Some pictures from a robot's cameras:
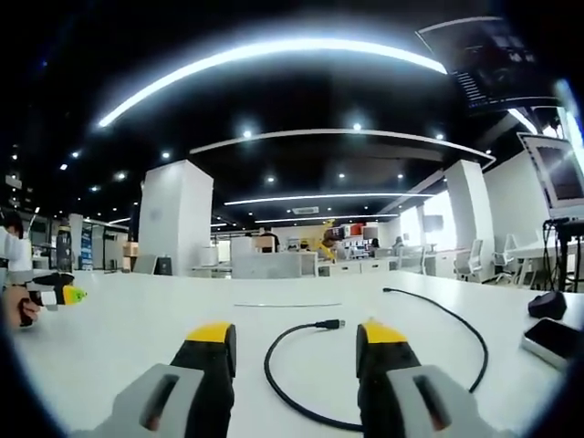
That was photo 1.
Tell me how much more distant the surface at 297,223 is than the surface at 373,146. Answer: 2.55 meters
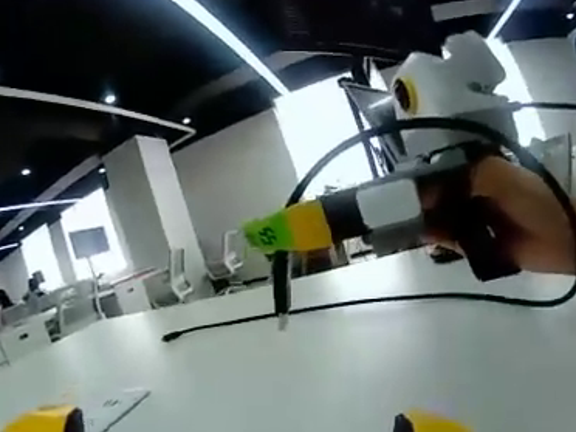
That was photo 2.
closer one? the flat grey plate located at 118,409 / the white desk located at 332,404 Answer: The white desk
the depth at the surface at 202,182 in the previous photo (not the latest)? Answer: 3.36 meters
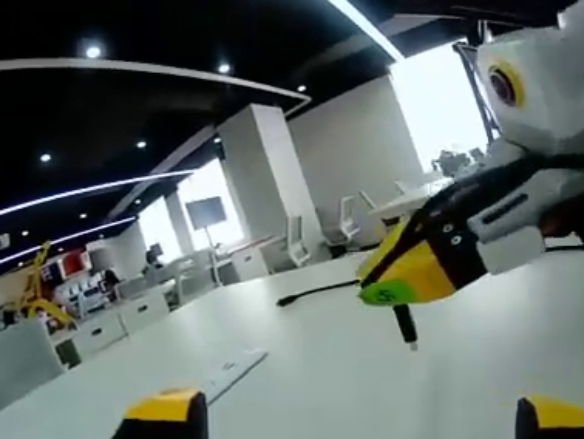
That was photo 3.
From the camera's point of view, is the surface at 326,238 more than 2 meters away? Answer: Yep
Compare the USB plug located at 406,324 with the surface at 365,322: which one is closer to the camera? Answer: The USB plug located at 406,324
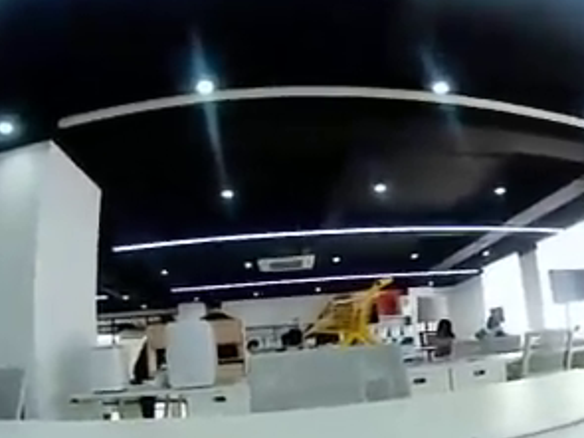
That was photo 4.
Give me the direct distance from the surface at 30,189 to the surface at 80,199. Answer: 0.64 meters
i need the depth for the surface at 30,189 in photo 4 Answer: 2.56 meters
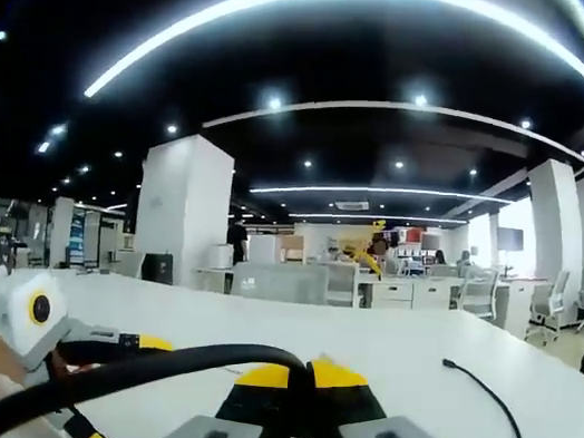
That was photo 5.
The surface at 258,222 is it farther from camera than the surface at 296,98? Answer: Yep
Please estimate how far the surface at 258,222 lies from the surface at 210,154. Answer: 2.50 meters
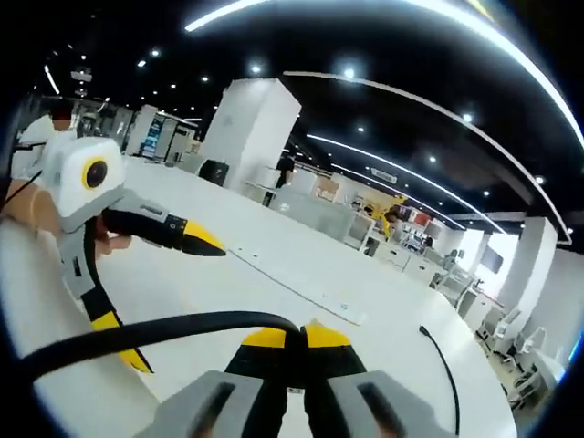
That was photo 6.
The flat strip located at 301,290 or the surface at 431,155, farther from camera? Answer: The surface at 431,155
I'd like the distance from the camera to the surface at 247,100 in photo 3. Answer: 4.67 meters
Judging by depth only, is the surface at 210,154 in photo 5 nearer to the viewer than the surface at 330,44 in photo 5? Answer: Nope
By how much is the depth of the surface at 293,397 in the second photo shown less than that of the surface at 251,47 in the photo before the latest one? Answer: 1.63 meters
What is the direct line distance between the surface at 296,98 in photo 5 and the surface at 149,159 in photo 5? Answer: 2.37 meters
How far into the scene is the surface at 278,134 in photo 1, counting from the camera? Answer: 2.64 meters
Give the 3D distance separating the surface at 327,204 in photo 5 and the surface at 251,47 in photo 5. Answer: 3.81 meters
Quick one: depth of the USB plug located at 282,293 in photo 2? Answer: 0.21 meters
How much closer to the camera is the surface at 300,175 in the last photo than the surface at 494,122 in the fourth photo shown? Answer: 1.14 meters
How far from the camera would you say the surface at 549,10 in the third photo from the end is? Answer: 2.19 meters
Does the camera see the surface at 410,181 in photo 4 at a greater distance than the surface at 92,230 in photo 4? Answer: Yep
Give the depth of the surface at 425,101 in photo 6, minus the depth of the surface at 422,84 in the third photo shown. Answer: -2.63 meters
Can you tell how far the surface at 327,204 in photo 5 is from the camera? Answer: 5.20 meters
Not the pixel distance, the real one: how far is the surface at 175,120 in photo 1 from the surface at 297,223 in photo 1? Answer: 4.33 meters
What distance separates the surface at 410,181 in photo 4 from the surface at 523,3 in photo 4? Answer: 2.79 meters
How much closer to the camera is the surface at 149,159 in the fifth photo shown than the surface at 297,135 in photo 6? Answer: 1.94 meters
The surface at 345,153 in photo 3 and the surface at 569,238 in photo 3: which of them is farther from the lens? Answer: The surface at 345,153 in photo 3
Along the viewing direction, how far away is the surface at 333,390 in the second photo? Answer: 0.24 meters
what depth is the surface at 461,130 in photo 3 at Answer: 4.05 meters
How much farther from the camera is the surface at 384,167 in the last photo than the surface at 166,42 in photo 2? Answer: 1.86 meters
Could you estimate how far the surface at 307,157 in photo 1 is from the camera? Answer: 3.70 meters
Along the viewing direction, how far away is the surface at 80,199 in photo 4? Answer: 3.19 meters
